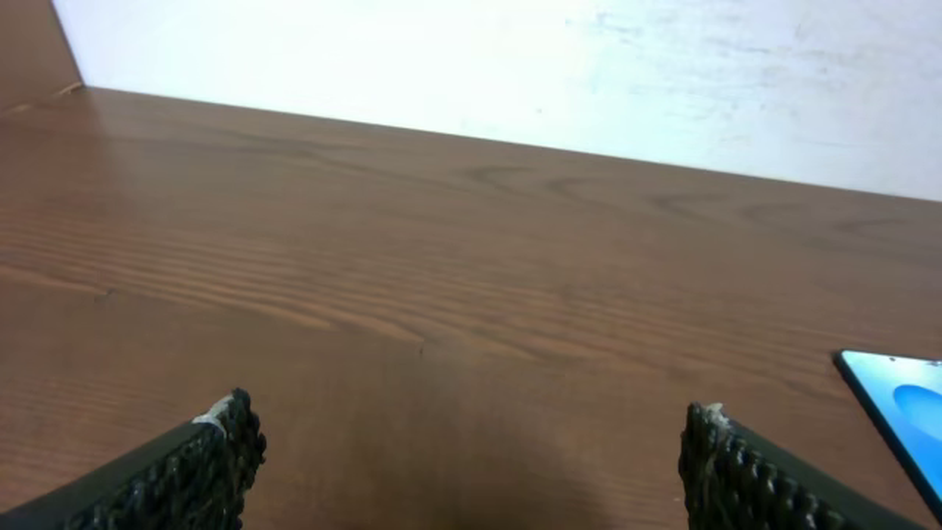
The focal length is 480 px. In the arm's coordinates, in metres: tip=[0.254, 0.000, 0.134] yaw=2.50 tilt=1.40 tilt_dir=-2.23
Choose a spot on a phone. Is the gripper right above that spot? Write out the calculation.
Phone: pixel (894, 382)
Where the gripper would land: below the image
Offset right in the image ≈ 0.290 m
Offset up in the image ≈ 0.150 m
Image right, in the arm's axes = (cos(yaw), sin(yaw)) = (cos(2.50), sin(2.50)) = (-0.801, 0.598)
Image up, in the arm's axes = (-sin(yaw), cos(yaw)) = (-0.598, -0.801)
Move = offset right · image right + offset up · image up = 0.290 · (-0.801, 0.598) + 0.150 · (-0.598, -0.801) = (-0.322, 0.053) m
Goal = tip + move = (0.254, 0.000) + (-0.322, 0.053) = (-0.068, 0.053) m
Distance to move = √((-0.322)² + 0.053²) = 0.326 m
Lined up (within 0.02 m)? 0.326 ≥ 0.02, so no
